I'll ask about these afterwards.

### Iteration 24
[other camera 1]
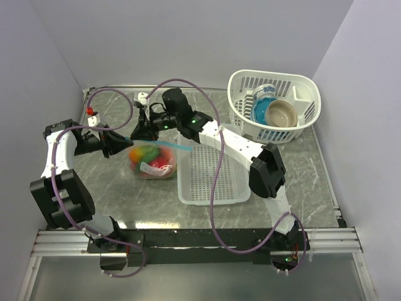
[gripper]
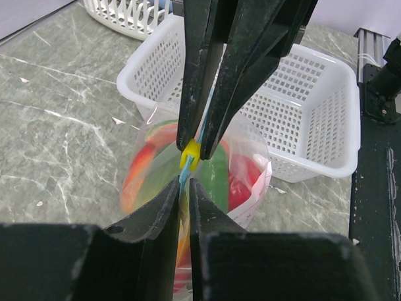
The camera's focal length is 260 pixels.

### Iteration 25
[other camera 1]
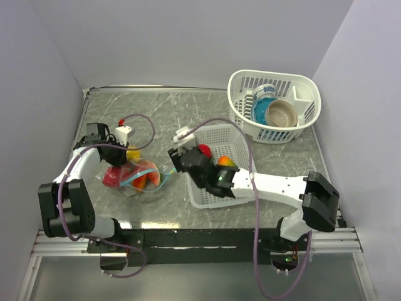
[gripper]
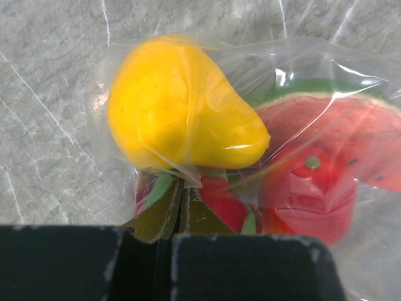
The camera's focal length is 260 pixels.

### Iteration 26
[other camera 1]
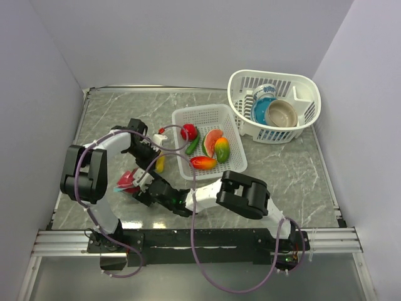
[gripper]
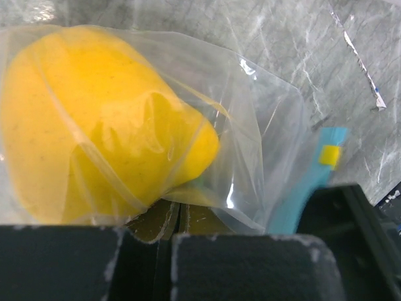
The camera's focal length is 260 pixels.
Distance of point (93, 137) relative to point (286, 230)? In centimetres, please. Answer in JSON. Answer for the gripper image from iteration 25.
{"estimate_cm": 15.6}

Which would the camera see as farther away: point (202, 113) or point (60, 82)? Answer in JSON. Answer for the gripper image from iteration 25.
{"estimate": "point (60, 82)"}

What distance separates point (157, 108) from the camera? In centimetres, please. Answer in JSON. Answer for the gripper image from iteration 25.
{"estimate_cm": 12.2}

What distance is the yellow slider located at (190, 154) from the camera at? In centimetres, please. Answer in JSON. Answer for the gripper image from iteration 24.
{"estimate_cm": 12.3}

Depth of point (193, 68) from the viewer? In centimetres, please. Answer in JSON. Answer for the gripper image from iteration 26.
{"estimate_cm": 13.7}

